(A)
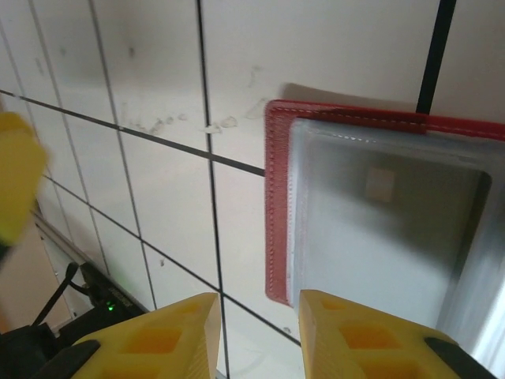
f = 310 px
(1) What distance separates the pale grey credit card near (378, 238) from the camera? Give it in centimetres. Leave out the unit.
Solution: 11.0
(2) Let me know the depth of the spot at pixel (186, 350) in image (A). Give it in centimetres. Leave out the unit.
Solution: 6.0
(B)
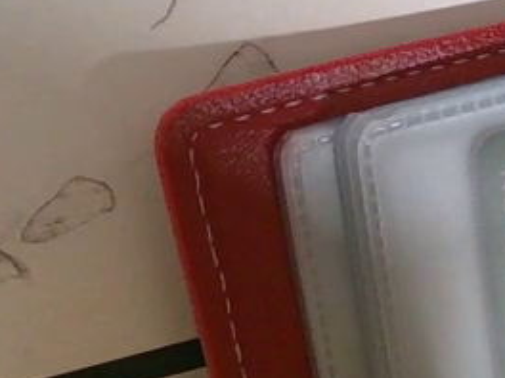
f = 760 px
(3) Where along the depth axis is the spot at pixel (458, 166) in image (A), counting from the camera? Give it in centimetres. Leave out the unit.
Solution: 8.5
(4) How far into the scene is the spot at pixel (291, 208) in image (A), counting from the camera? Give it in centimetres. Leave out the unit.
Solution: 13.3
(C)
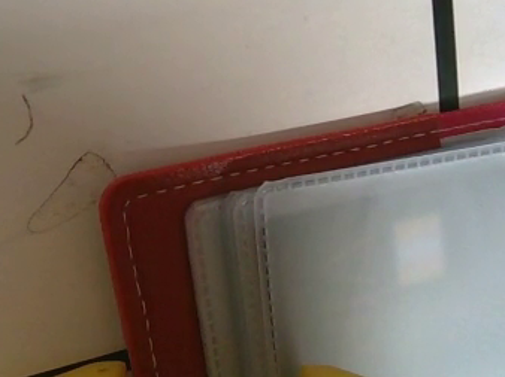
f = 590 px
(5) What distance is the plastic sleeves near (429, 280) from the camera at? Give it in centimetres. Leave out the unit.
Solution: 10.4
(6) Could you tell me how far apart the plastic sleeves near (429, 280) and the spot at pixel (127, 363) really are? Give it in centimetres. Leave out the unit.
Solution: 5.3
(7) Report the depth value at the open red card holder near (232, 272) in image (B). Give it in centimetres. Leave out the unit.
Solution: 8.1
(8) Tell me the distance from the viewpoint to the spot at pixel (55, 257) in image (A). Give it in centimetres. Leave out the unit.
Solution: 54.9
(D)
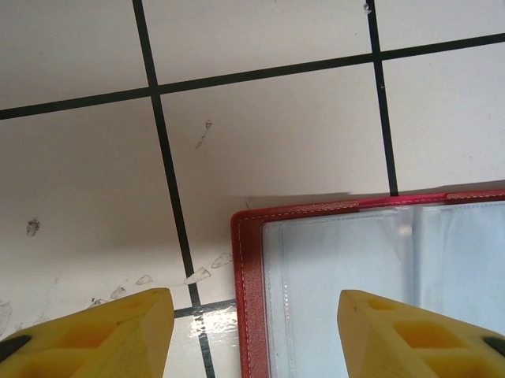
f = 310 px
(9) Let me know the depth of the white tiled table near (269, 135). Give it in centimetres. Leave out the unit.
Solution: 13.9
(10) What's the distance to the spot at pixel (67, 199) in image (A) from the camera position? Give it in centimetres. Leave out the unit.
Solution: 37.9
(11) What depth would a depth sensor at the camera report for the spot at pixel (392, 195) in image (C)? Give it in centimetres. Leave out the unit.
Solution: 9.9
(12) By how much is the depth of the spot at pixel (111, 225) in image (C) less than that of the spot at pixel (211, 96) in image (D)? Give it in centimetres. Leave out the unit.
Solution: 5.0
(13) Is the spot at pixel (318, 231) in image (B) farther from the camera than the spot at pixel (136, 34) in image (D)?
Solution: No.
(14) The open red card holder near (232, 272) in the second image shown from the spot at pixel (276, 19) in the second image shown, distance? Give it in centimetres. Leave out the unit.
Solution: 2.8
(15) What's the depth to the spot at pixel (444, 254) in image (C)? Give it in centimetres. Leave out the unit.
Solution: 10.4
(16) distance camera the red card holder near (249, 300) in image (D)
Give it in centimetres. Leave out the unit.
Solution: 14.4
